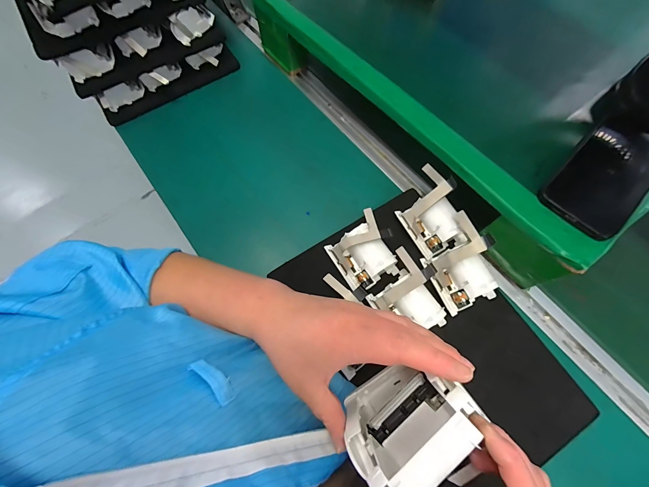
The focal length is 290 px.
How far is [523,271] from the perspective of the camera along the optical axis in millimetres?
365

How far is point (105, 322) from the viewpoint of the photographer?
199 millimetres

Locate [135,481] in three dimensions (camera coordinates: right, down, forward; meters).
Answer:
(-0.096, 0.122, 0.147)

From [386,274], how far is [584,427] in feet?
0.907

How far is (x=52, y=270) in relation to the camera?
24.7cm

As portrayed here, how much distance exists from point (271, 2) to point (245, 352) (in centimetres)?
49.3

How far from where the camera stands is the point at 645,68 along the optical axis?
32.9 cm

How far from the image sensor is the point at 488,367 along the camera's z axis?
0.353 m

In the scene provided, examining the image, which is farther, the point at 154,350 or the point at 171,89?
the point at 171,89

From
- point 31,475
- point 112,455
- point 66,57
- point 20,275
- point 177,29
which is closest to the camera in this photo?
point 31,475

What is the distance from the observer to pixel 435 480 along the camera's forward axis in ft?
0.595

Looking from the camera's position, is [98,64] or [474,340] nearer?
[474,340]

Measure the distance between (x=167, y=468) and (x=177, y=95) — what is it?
1.860ft

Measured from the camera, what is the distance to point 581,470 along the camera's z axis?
319 millimetres

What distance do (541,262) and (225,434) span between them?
0.375m

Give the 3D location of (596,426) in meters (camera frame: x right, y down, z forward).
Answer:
(0.310, 0.208, 0.328)

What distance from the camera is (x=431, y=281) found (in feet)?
1.210

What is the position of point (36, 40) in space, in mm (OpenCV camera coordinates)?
(-398, -280, 400)

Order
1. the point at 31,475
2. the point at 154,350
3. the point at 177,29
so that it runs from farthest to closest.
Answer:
the point at 177,29 > the point at 154,350 > the point at 31,475

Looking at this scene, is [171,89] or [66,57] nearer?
[66,57]

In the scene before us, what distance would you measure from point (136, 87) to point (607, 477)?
84.1 cm

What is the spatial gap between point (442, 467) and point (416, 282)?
0.180 metres

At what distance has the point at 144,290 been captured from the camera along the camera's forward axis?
0.266m
